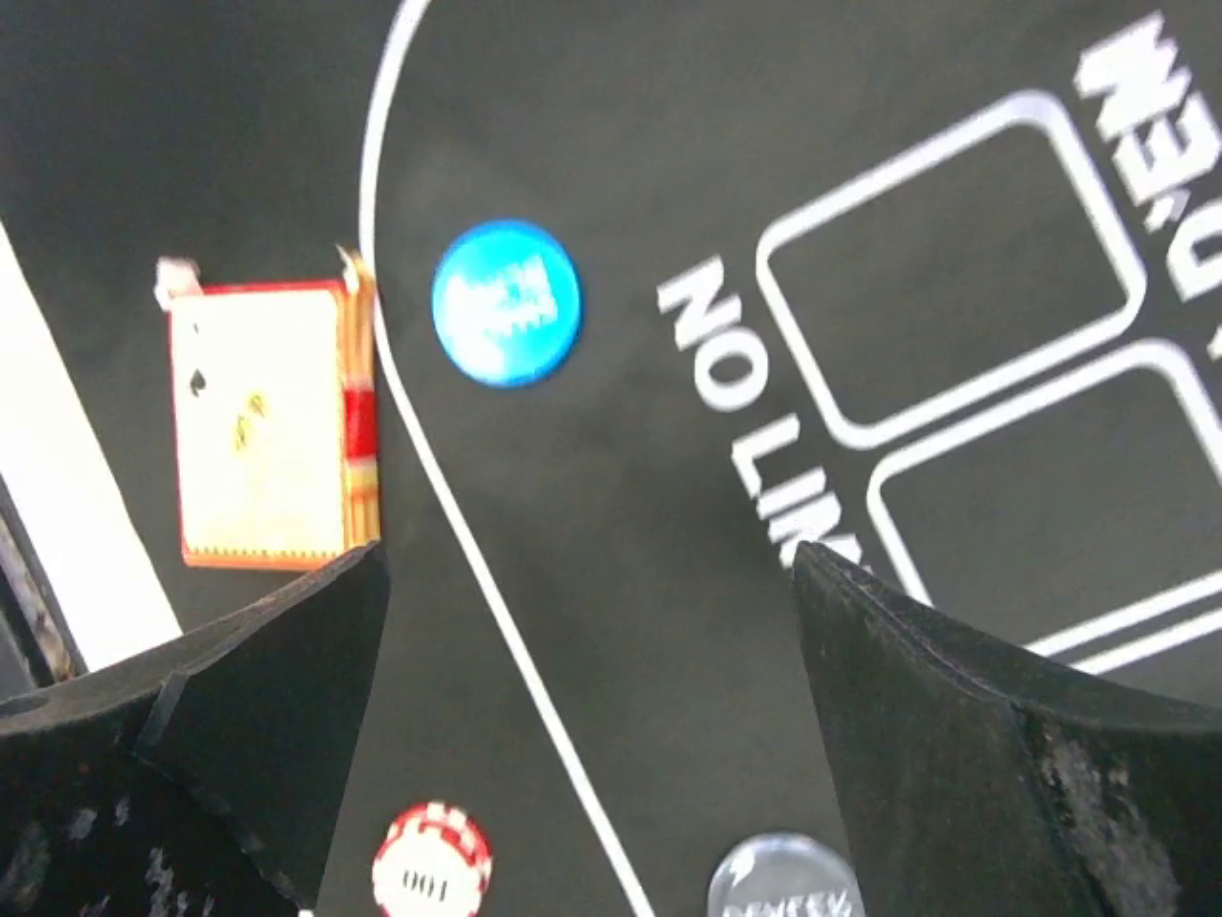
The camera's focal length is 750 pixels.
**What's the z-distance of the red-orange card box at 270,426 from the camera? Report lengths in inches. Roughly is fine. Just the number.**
10

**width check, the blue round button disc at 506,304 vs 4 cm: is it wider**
yes

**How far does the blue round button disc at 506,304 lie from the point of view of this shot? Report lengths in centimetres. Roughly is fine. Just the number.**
24

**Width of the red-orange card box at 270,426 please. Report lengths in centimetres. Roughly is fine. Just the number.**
7

